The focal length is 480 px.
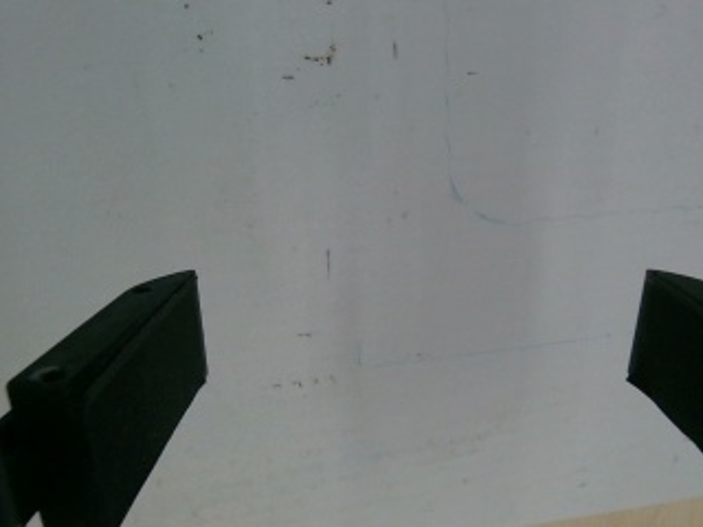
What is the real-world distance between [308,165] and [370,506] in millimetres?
196

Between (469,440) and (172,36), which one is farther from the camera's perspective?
(469,440)

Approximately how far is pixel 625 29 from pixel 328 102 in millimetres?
154

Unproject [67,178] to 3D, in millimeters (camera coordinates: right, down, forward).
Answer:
(-128, -38, 219)

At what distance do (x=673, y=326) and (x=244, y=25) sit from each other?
0.20m

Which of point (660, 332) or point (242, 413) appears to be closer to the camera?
point (660, 332)

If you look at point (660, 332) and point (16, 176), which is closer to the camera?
point (660, 332)

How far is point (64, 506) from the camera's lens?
0.06 metres

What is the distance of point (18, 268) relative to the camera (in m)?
0.23

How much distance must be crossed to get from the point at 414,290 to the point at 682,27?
0.19m

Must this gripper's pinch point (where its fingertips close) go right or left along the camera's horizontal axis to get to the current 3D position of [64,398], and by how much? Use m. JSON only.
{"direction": "left", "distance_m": 0.048}

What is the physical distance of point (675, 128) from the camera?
24.7 cm

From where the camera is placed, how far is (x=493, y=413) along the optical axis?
27.3cm

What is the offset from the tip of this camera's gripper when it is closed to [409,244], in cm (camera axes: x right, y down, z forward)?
(1.6, -1.6, 13.3)

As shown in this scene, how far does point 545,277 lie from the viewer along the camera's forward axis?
0.845ft

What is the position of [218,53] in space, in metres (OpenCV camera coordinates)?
(-0.059, -0.093, 0.214)

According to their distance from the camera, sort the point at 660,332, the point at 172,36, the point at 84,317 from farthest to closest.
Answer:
the point at 84,317
the point at 172,36
the point at 660,332

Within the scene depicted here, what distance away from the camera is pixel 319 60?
22.0 centimetres

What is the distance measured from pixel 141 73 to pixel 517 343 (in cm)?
23.1

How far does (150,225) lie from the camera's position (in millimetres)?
228

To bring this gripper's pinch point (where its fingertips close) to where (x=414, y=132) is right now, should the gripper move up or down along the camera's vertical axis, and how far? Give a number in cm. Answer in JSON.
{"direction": "up", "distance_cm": 7.0}

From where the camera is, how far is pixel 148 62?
0.21m

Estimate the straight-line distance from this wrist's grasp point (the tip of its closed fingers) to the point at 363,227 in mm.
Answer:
130

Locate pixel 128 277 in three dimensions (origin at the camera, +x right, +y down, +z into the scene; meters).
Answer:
(-0.106, 0.007, 0.232)

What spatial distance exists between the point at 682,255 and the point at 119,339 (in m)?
0.30

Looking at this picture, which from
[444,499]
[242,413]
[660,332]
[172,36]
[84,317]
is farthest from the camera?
[444,499]

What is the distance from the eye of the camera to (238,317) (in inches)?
9.56
